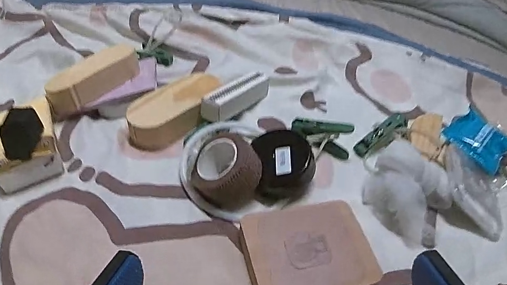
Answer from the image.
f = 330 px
Which side of the blue packet at (480, 140) is the brown bandage roll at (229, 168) not on, right or left?
1: left
2: right
2
If the image were rotated 180 degrees in its own plane, which side of the blue packet at (480, 140) would the brown bandage roll be on, right or left?
1: right
2: left
1
